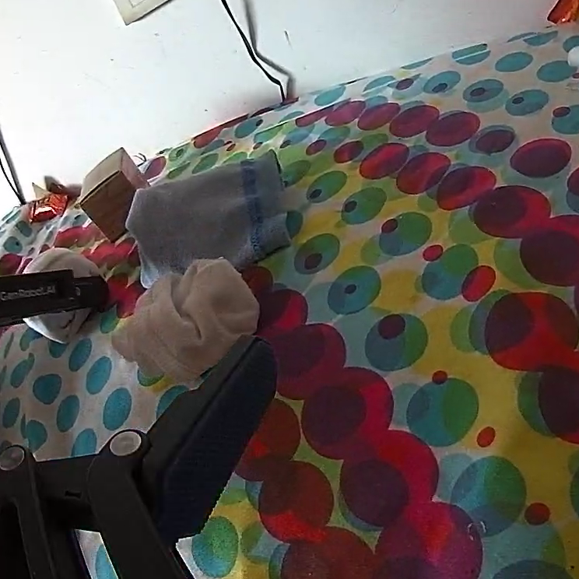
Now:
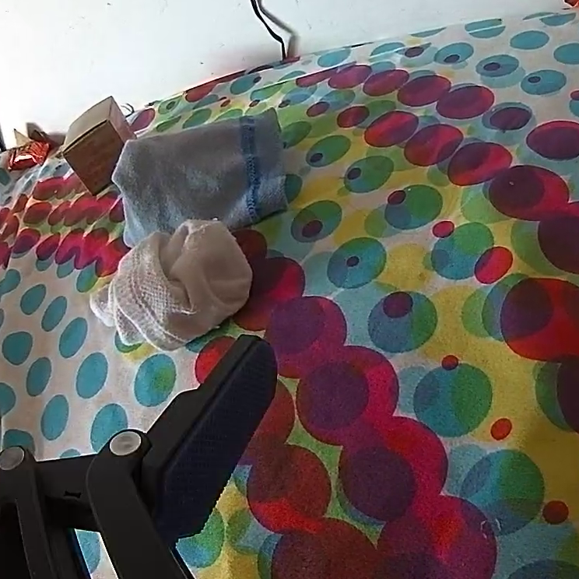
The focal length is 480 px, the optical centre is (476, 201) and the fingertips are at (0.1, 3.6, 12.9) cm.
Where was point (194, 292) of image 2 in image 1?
[204, 326]
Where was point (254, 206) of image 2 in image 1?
[258, 243]
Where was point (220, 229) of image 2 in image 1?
[225, 265]
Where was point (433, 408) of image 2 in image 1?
[424, 421]
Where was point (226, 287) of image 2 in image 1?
[235, 320]
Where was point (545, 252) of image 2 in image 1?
[527, 267]
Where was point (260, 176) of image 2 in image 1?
[262, 215]
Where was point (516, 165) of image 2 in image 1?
[500, 186]
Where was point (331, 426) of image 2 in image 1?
[333, 442]
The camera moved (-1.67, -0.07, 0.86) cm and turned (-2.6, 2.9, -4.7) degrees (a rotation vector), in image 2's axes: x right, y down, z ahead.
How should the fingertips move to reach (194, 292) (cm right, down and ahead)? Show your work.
In image 1: (204, 326)
Lens distortion: too large to triangulate
Estimated depth ≈ 15.0 cm
Right of the camera ≈ -10.3 cm
Down from the camera ≈ 3.3 cm
Offset = (right, down, depth) - fingertips = (-10.3, 3.3, 15.0) - (0.1, 3.6, 12.9) = (-10.4, -0.3, 2.1) cm
Is that point where the fingertips would close? no
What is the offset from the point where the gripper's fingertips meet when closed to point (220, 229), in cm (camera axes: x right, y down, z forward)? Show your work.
In image 1: (225, 265)
Lens distortion: too large to triangulate
Estimated depth ≈ 17.0 cm
Right of the camera ≈ -10.1 cm
Down from the camera ≈ 1.1 cm
Offset = (right, down, depth) - fingertips = (-10.1, 1.1, 17.0) - (0.1, 3.6, 12.9) = (-10.2, -2.5, 4.1) cm
Is that point where the fingertips would close? no
